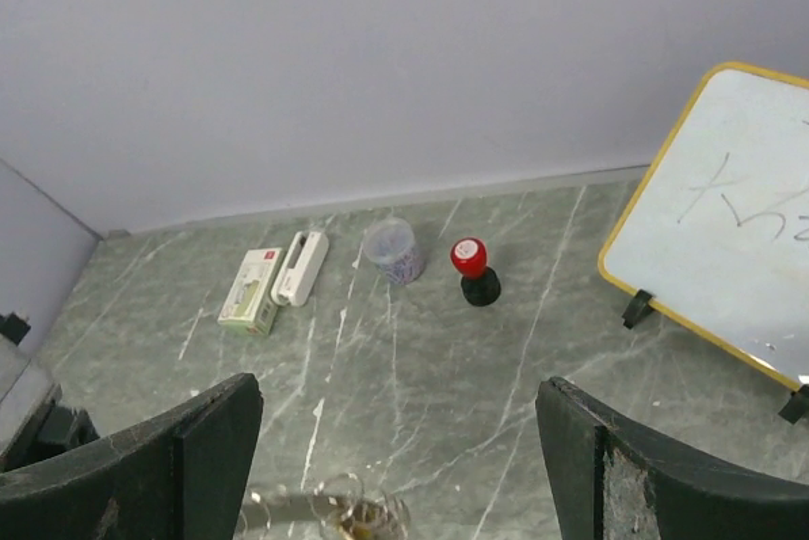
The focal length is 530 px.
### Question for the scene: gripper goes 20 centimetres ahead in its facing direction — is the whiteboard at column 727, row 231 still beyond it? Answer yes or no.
Yes

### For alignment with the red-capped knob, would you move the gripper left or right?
Right

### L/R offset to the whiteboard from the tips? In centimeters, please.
Right by 26.5 centimetres

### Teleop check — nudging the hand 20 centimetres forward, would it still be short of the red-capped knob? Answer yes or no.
Yes

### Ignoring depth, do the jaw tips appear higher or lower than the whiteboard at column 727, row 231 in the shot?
Lower

